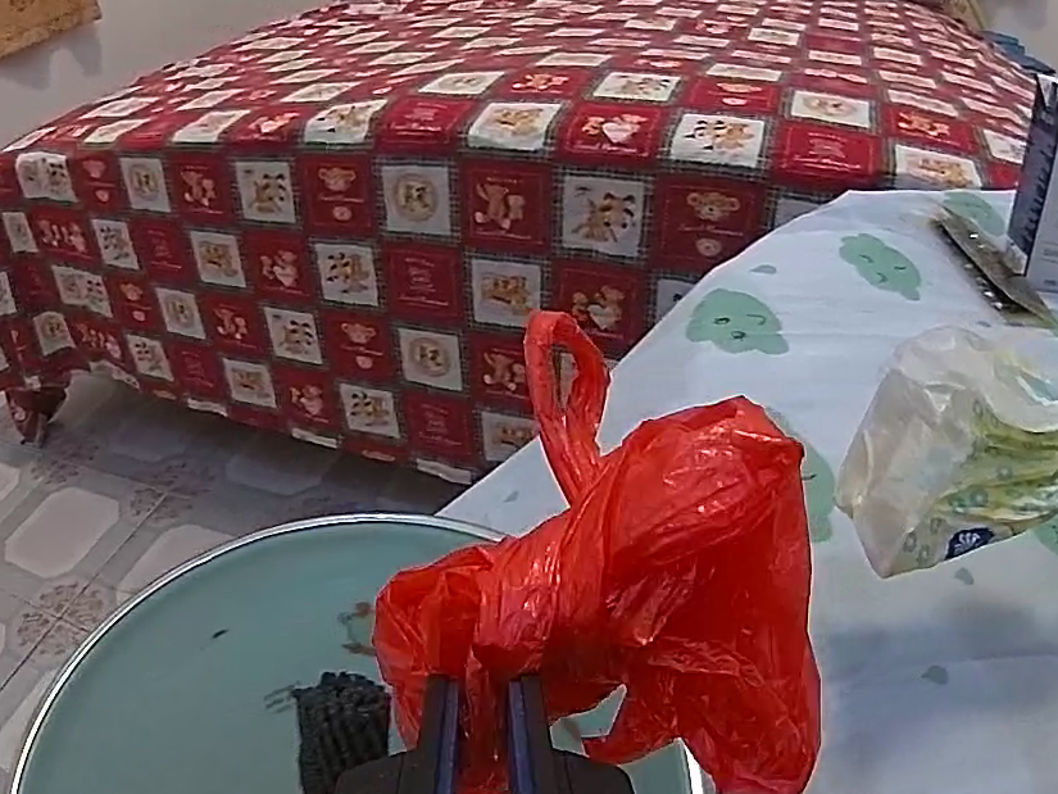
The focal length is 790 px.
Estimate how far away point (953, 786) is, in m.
0.18
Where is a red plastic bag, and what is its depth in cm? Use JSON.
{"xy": [667, 584], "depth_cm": 11.2}
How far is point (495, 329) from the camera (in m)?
0.83
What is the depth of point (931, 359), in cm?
17.0
